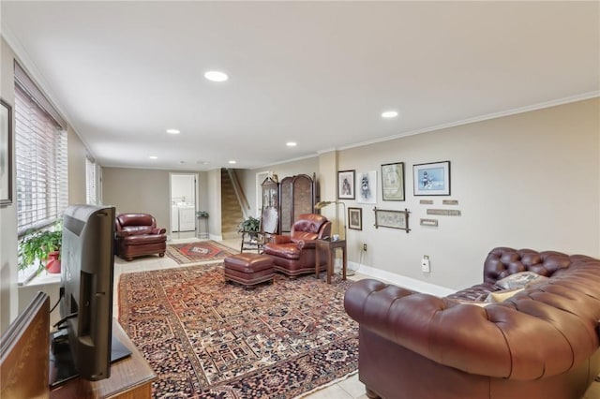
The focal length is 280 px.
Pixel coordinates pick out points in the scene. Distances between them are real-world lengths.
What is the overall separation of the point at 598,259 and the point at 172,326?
3900mm

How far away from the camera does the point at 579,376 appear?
5.22ft

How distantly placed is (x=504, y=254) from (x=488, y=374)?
2.17m

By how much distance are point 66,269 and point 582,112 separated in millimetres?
3996

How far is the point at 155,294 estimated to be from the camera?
3.73 metres

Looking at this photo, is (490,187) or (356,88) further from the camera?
(490,187)

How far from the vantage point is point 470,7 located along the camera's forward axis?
1.35 metres

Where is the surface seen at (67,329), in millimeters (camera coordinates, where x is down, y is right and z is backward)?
(529, -949, -1143)

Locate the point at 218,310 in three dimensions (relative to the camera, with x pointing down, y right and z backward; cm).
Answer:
(127, -93, -320)

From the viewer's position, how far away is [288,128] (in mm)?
3754

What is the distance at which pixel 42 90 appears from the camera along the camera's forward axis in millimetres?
2271

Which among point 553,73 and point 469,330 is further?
point 553,73

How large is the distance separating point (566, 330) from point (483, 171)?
244 centimetres

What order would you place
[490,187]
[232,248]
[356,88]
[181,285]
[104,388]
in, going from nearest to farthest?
[104,388] < [356,88] < [490,187] < [181,285] < [232,248]

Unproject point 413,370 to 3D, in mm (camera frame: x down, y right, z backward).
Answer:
(919, 612, -1507)

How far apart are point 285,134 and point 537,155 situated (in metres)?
2.96

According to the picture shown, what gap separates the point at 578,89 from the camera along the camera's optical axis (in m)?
2.44

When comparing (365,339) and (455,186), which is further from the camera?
(455,186)

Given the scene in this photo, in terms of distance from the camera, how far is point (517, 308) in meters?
1.33

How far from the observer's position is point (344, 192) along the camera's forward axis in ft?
17.0

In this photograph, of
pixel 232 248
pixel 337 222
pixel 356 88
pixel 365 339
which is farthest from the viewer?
pixel 232 248

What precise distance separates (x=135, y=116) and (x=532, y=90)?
12.9 feet

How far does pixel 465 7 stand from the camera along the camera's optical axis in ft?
4.43
